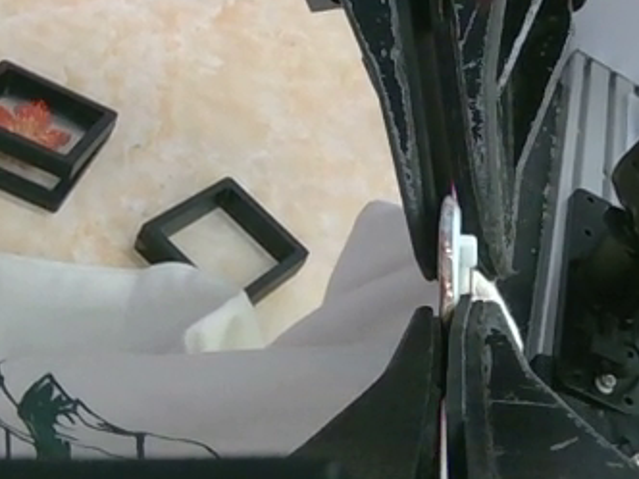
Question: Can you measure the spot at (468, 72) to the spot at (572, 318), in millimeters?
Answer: The distance is about 436 mm.

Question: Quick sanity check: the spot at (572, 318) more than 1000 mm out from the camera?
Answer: No.

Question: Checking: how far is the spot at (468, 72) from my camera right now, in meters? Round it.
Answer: 0.16 m, roughly.

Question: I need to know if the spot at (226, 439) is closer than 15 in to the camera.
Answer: Yes.

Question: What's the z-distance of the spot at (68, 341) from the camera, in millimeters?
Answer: Around 438 mm.

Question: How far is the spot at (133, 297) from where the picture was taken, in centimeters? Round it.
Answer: The spot at (133, 297) sits about 47 cm away.

